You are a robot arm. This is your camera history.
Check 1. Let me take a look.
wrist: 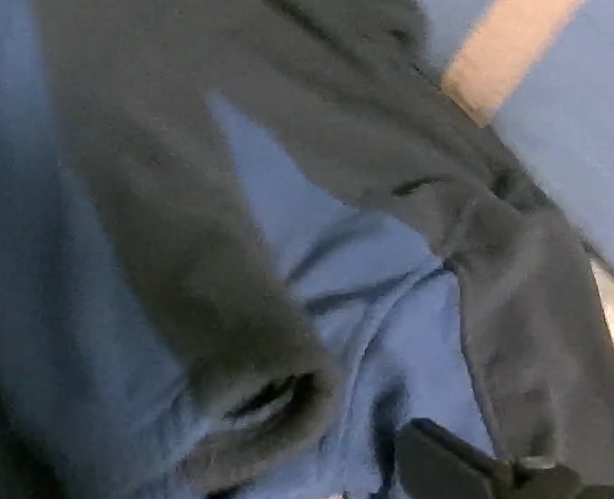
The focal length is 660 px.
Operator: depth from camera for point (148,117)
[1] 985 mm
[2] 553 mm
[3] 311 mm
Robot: 3
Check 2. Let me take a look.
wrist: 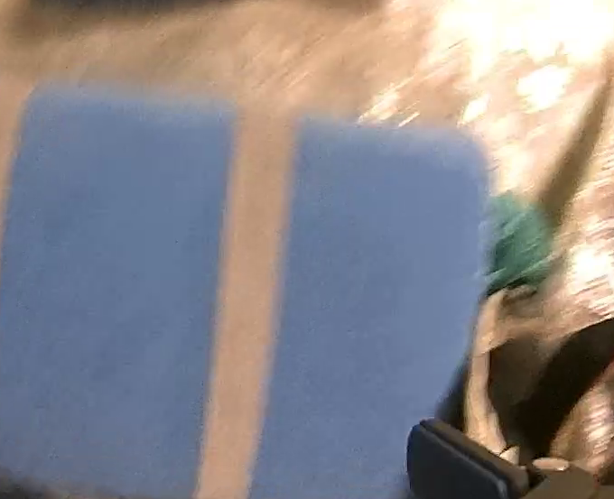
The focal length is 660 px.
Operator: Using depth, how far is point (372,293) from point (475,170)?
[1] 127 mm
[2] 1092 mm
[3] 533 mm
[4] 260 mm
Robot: 1
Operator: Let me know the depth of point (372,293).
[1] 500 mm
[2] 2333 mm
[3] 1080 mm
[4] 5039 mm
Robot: 1
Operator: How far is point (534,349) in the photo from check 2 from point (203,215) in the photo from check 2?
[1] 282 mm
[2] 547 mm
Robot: 1
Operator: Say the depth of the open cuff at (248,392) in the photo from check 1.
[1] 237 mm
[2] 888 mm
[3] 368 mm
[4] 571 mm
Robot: 1
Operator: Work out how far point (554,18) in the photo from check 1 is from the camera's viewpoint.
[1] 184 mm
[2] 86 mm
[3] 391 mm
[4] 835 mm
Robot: 3
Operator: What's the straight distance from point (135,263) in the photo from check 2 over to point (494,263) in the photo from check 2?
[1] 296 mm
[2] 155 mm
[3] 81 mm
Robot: 1
